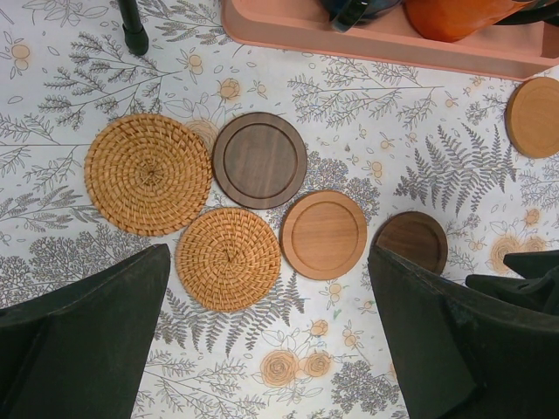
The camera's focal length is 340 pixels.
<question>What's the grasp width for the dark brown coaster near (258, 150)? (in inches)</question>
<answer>3.4 inches.</answer>
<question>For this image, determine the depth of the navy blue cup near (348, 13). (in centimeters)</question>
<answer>24.4 centimeters.</answer>
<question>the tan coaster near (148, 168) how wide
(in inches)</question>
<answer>4.2 inches.</answer>
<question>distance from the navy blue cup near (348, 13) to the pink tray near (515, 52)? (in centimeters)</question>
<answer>23.2 centimeters.</answer>
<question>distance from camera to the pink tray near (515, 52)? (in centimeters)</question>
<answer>35.6 centimeters.</answer>
